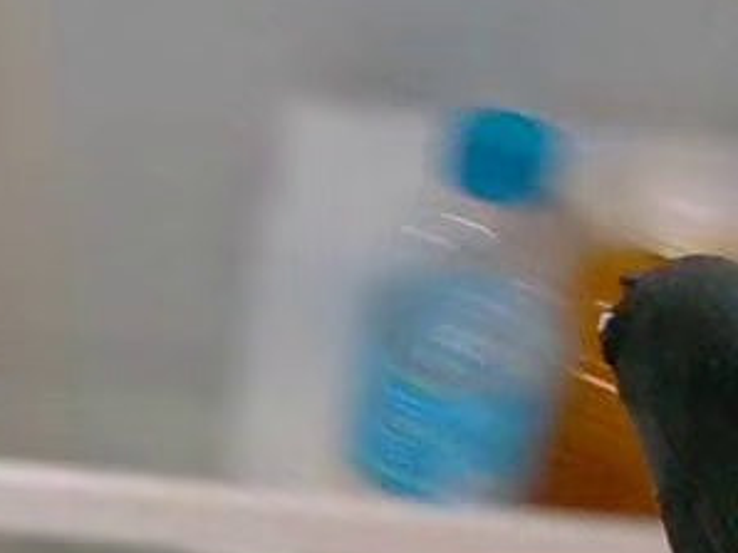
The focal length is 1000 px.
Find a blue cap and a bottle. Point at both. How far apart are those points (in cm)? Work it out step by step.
Blue cap: pixel (501, 152), depth: about 26.1 cm
Bottle: pixel (461, 345), depth: about 29.7 cm
Difference across the image: about 5.4 cm
Depth difference = 29.7 - 26.1 = 3.6 cm
Total distance = sqrt(difference across the image^2 + depth difference^2) = sqrt(5.4^2 + 3.6^2) = 6.5 cm
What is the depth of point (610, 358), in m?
0.102
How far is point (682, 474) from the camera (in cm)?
8.6
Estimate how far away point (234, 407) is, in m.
0.359
